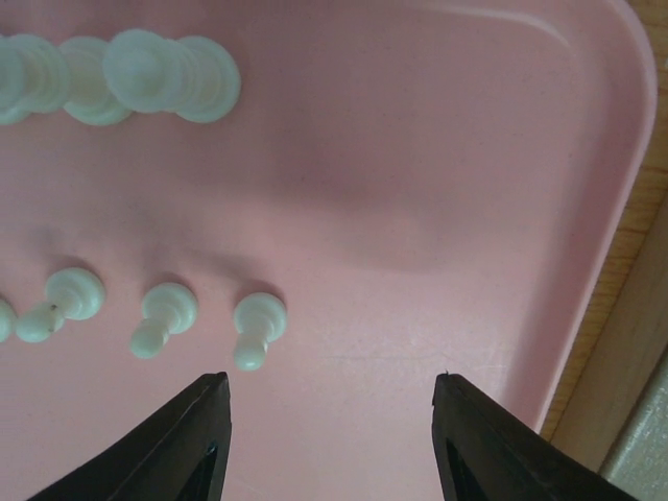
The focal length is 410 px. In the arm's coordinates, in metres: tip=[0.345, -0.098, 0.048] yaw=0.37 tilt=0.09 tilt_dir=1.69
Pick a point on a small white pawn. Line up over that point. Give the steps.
Small white pawn: at (170, 303)
Where the gripper would land: (330, 328)
Error right in the image ~ -0.046 m
Error up in the image ~ 0.012 m
Image right, in the arm's axes = (cos(yaw), sin(yaw)) = (cos(0.37), sin(0.37)) = (0.932, 0.362)
Image up, in the arm's axes = (-sin(yaw), cos(yaw)) = (-0.362, 0.932)
Move = error right * image right + error up * image up = -0.046 * (0.932, 0.362) + 0.012 * (-0.362, 0.932) = (-0.047, -0.005) m
Target = tip + move = (0.345, -0.098) + (-0.047, -0.005) = (0.298, -0.103) m
Length of the move = sqrt((-0.047)**2 + (-0.005)**2) = 0.047 m
Lined up to begin with (within 0.02 m)? 0.047 >= 0.02, so no
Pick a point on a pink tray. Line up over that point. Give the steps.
Pink tray: at (421, 166)
Where the gripper would land: (330, 328)
Error right in the image ~ 0.025 m
Error up in the image ~ 0.049 m
Image right, in the arm's axes = (cos(yaw), sin(yaw)) = (cos(0.37), sin(0.37)) = (0.932, 0.362)
Image up, in the arm's axes = (-sin(yaw), cos(yaw)) = (-0.362, 0.932)
Move = error right * image right + error up * image up = 0.025 * (0.932, 0.362) + 0.049 * (-0.362, 0.932) = (0.006, 0.055) m
Target = tip + move = (0.345, -0.098) + (0.006, 0.055) = (0.351, -0.043) m
Length of the move = sqrt(0.006**2 + 0.055**2) = 0.055 m
Lined up to begin with (within 0.02 m)? 0.055 >= 0.02, so no
